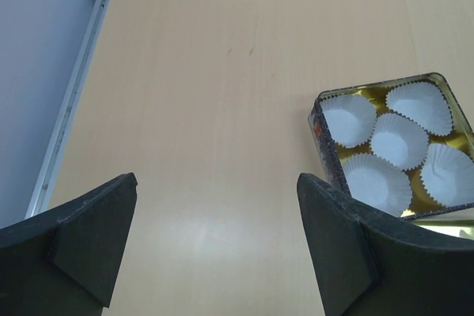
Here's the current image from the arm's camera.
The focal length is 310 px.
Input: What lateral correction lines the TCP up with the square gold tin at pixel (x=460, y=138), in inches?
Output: Close to 11.5 inches to the right.
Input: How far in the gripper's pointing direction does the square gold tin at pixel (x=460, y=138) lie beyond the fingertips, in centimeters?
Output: Approximately 16.2 centimeters.
